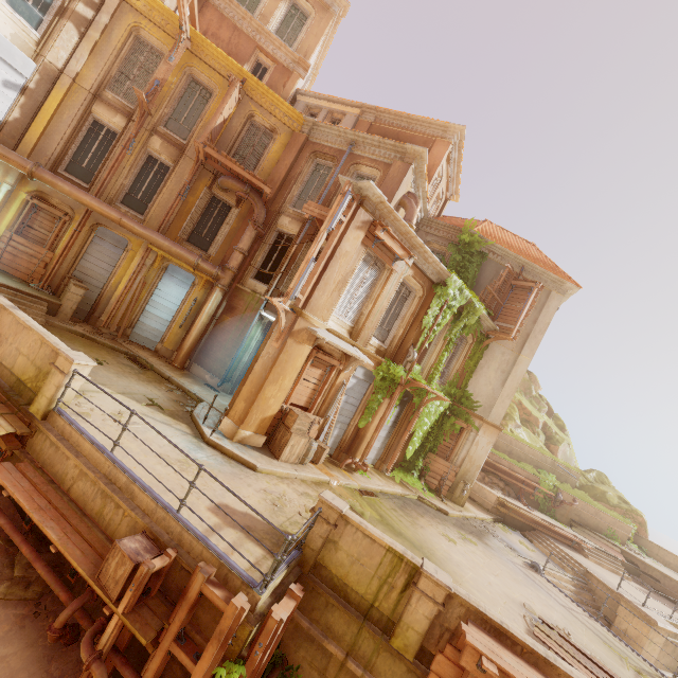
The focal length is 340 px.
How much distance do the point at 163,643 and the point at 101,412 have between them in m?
5.25

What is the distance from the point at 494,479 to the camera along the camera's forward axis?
21719 mm

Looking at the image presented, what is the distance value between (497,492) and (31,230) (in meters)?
26.9

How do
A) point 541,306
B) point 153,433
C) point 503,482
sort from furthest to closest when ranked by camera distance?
point 503,482 → point 541,306 → point 153,433

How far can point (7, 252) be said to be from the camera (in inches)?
523

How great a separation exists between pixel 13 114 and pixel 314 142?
1147 centimetres

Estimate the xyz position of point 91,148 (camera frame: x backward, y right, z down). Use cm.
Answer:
(-1420, -1036, -796)

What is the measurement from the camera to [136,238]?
1468 cm

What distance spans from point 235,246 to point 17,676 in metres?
13.6

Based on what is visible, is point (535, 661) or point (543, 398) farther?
point (543, 398)

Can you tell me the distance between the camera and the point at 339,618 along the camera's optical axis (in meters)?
6.65

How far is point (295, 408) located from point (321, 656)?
6.55m

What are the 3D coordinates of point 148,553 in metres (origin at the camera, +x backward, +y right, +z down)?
(-5.59, -3.13, 3.53)

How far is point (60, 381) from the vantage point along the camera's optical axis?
738 centimetres

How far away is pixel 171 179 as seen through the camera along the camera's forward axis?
48.8ft

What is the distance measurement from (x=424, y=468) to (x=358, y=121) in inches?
760

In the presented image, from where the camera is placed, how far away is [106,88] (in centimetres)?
1394

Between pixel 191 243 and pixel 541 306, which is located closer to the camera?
pixel 191 243

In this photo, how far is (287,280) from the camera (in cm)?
1483

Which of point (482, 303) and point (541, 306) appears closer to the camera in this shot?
point (482, 303)

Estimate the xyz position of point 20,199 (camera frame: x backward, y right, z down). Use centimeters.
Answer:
(-1326, -1245, -545)

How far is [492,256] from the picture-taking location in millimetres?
18078

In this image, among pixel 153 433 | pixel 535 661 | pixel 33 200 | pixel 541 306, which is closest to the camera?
pixel 535 661
